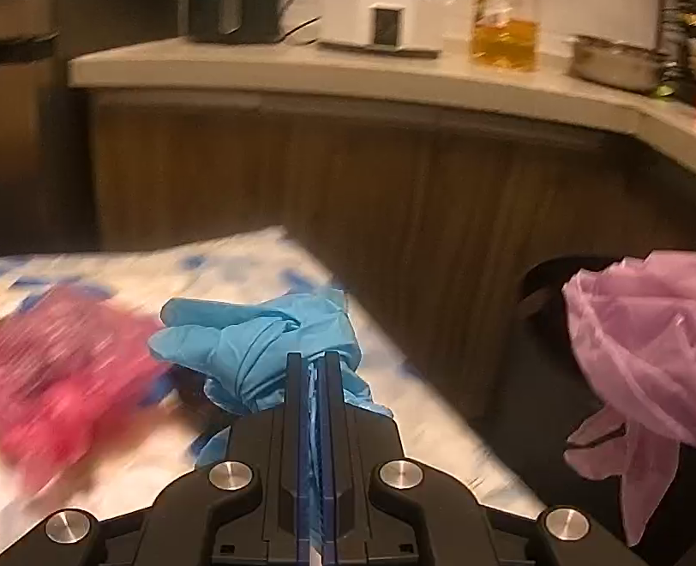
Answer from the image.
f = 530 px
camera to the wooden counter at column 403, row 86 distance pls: The camera depth at the wooden counter at column 403, row 86 is 30.9 inches.
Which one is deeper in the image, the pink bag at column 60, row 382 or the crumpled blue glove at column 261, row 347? Between the crumpled blue glove at column 261, row 347 and the pink bag at column 60, row 382, the greater distance from the camera belongs to the pink bag.
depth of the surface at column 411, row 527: The estimated depth of the surface at column 411, row 527 from the camera is 3.0 inches.
